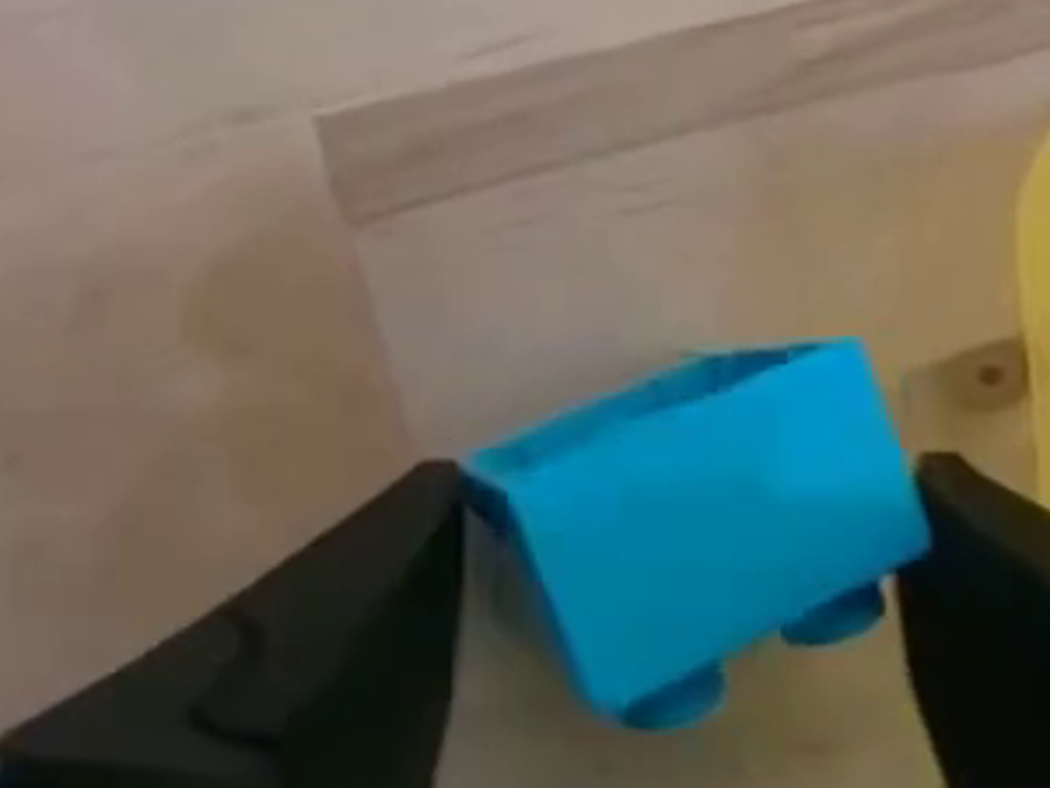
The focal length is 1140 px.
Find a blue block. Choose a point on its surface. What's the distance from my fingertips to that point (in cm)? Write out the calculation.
Where the fingertips would meet: pixel (677, 504), depth ≈ 11.0 cm
Blue block: pixel (698, 506), depth ≈ 8.7 cm
Forward = object depth − fingertip depth = 8.7 − 11.0 = -2.3 cm
Right of the fingertips ≈ -0.1 cm
Down from the fingertips ≈ -0.4 cm
Total distance = √(forward² + right² + down²) = √((-2.3)² + (-0.1)² + (-0.4)²) = 2.3 cm
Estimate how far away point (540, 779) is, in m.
0.115
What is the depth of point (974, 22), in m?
0.134
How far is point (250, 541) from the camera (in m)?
0.110
